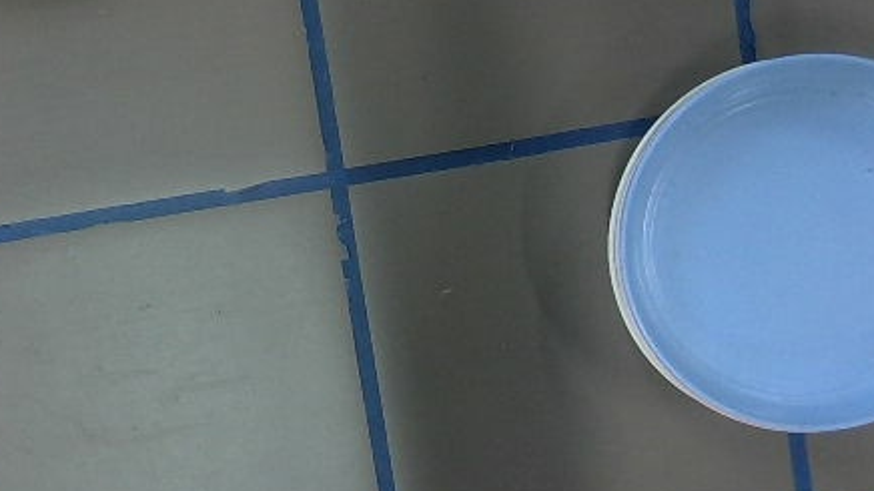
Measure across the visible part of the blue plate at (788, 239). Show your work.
True size ≈ 20.4 cm
Opposite edges: (786, 59), (786, 429)
Size in the image = 429 − 59 = 370 px
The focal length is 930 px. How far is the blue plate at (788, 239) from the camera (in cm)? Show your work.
Distance = focal length × true size / size in the image = 930 × 20.4 / 370 = 51.3 cm
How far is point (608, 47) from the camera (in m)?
0.528
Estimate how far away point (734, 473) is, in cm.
54.6
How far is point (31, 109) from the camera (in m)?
0.529
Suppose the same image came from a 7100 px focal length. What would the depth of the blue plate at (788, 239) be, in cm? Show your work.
Distance = focal length × true size / size in the image = 7100 × 20.4 / 370 = 391.5 cm
